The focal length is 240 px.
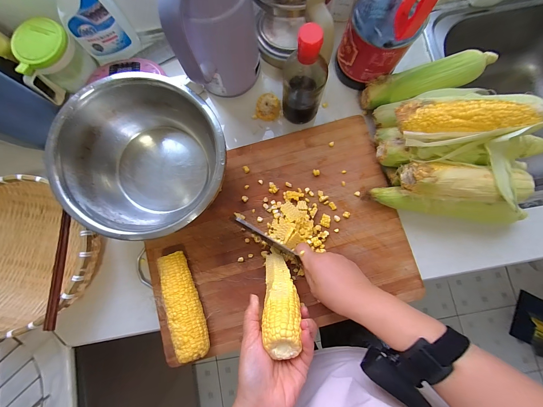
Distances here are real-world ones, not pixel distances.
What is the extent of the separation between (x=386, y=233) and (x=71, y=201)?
49.2 centimetres

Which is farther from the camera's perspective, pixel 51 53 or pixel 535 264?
pixel 535 264

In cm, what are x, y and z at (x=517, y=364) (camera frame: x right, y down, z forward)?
(108.2, 70.6, 103.8)

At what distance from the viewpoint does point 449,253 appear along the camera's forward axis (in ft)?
1.413

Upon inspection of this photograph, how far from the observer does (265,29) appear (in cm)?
45.8

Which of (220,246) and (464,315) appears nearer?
(220,246)

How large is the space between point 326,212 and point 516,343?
1318 millimetres

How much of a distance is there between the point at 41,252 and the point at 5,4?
428 mm

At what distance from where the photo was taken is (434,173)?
34.8 centimetres

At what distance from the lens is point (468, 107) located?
31.4 centimetres

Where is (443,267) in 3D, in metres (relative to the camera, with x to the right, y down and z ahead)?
(0.316, 0.117, 0.433)

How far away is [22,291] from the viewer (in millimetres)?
429

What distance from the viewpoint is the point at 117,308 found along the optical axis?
0.435 metres

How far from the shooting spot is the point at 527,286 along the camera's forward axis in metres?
1.100

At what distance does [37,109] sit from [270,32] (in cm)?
44.9

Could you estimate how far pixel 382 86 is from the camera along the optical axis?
42.1 cm

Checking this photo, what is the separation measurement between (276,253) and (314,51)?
30.5 cm

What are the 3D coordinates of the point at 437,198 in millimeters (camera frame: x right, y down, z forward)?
(256, -8, 365)

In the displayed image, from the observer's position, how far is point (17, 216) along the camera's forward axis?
445 mm

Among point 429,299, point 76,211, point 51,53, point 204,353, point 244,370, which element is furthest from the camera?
point 429,299

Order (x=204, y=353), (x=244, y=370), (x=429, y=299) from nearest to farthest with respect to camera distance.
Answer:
1. (x=244, y=370)
2. (x=204, y=353)
3. (x=429, y=299)

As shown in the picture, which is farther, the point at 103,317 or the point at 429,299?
the point at 429,299

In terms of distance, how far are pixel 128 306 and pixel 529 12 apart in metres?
1.080
